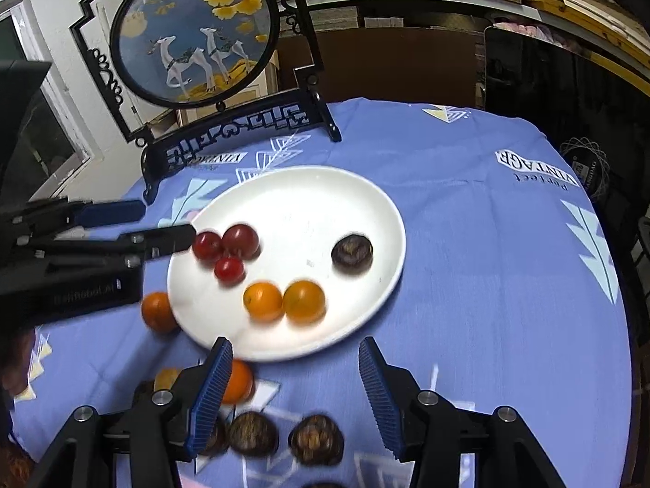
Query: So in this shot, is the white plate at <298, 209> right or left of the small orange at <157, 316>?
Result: right
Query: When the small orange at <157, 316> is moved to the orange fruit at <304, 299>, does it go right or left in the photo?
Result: right
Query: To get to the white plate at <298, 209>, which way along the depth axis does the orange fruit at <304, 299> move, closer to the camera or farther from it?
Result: farther
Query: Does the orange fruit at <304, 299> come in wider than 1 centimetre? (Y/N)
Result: Y
